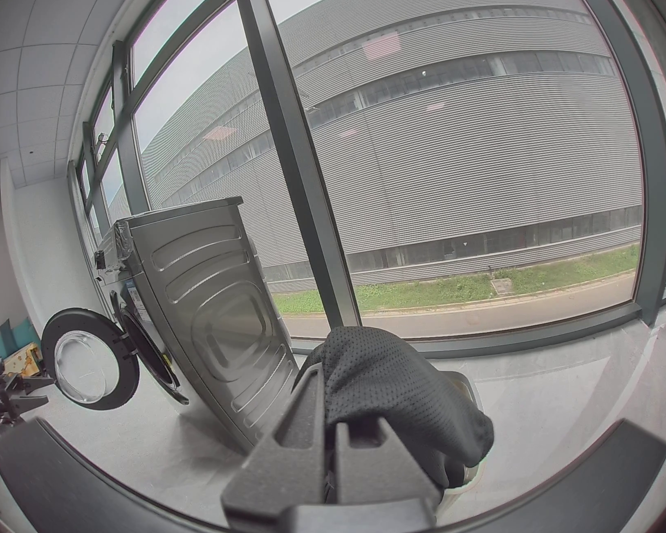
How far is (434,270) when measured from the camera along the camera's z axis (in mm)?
776

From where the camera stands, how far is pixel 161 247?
1.332ft

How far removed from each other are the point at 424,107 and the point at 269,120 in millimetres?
532

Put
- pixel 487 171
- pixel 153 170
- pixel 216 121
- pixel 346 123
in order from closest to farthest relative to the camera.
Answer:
1. pixel 487 171
2. pixel 346 123
3. pixel 216 121
4. pixel 153 170

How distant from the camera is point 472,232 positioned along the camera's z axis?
0.67m

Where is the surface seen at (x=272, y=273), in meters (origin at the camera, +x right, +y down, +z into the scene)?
(-0.300, 0.036, 1.042)

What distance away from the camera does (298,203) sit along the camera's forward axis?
2.318 ft

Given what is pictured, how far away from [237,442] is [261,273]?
563 millimetres

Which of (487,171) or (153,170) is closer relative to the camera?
(487,171)

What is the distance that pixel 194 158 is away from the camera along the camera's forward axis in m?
0.98

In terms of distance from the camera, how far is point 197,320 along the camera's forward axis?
18.62 inches

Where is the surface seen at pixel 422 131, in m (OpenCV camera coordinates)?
(0.307, -0.449, 0.604)

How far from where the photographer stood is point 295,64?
2.008 feet

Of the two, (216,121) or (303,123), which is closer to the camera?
(303,123)

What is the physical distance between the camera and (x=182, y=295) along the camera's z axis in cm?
44.6

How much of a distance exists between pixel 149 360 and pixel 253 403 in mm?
469

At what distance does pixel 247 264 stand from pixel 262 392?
42.9 cm

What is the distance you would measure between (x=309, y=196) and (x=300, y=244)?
0.862ft

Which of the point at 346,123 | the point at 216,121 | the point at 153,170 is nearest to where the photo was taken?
the point at 346,123

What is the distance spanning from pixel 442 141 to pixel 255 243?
915 millimetres

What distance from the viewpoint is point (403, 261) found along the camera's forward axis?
2.653 ft

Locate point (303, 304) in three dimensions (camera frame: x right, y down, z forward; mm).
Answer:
(-147, 190, 1046)

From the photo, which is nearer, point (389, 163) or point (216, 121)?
point (389, 163)
